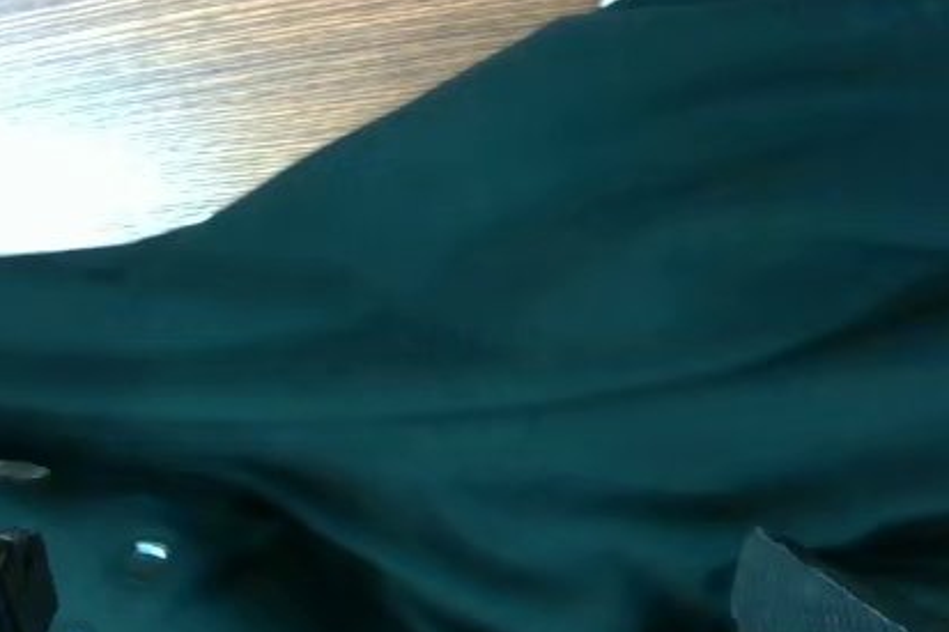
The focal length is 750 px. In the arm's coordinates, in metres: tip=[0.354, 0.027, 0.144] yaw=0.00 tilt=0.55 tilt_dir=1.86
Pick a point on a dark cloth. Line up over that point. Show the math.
Dark cloth: at (688, 293)
Spot straight below the gripper: (476, 444)
Gap right in the image ≈ 0.067 m
Gap up in the image ≈ 0.049 m
Image right, in the arm's axes = (cos(yaw), sin(yaw)) = (cos(0.00), sin(0.00)) = (1.000, 0.000)
Image up, in the arm's axes = (-sin(yaw), cos(yaw)) = (0.000, 1.000)
Move = gap right × image right + gap up × image up = 0.067 × (1.000, 0.000) + 0.049 × (0.000, 1.000) = (0.067, 0.049) m
Target = tip + move = (0.354, 0.027) + (0.067, 0.049) = (0.421, 0.076) m
Distance to move = √(0.067² + 0.049²) = 0.083 m
Lined up to begin with (within 0.02 m)? 0.083 ≥ 0.02, so no
